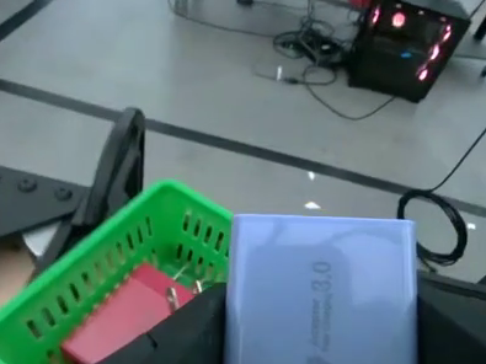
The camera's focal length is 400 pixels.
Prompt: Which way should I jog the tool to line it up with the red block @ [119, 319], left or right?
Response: left

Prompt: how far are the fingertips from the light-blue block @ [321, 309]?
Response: 1.9 centimetres

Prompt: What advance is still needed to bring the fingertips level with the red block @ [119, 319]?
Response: 6.0 centimetres

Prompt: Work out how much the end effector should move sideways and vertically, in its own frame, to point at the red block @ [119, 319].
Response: left by 8.2 centimetres, down by 4.7 centimetres

